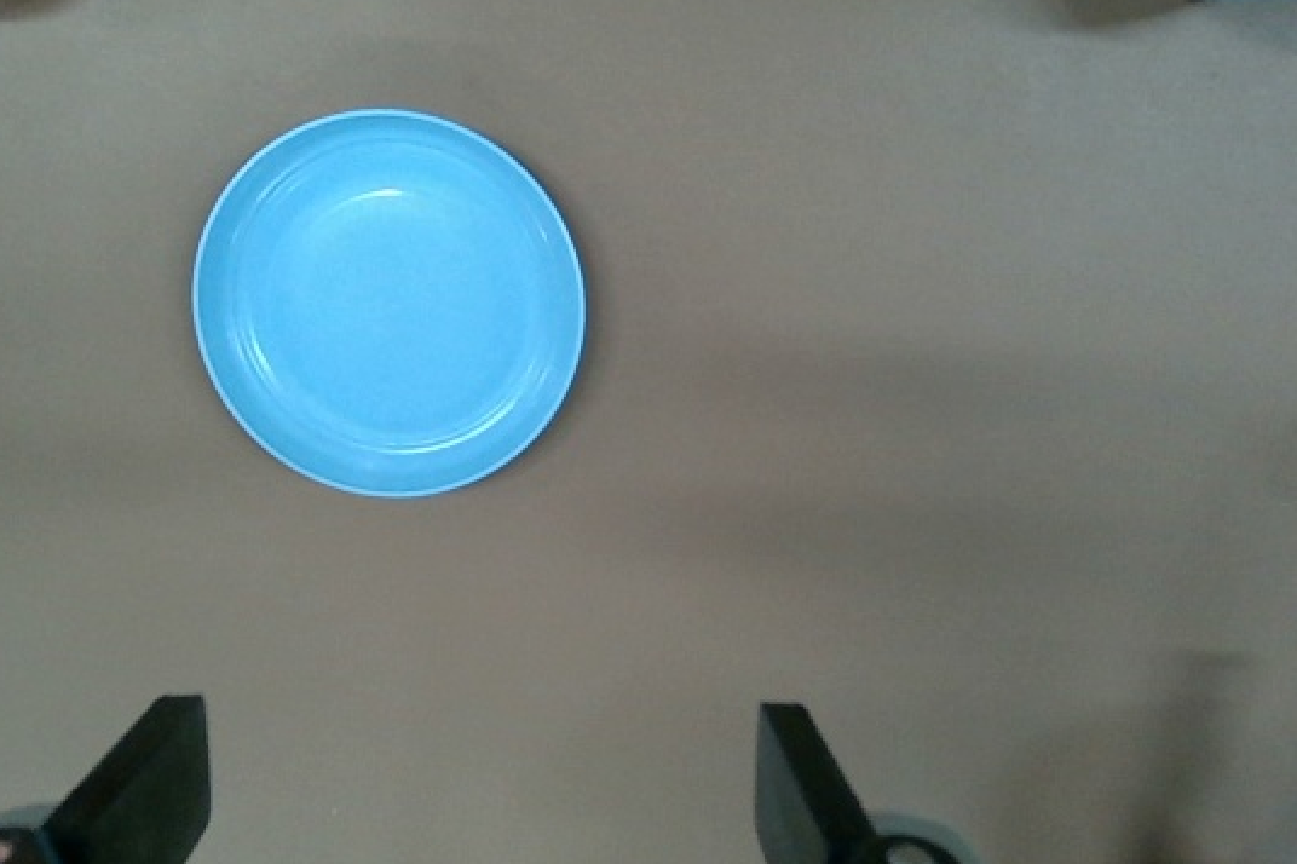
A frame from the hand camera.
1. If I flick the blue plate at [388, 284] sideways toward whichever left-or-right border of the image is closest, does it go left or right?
Left.
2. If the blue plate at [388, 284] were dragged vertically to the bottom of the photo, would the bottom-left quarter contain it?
Yes.
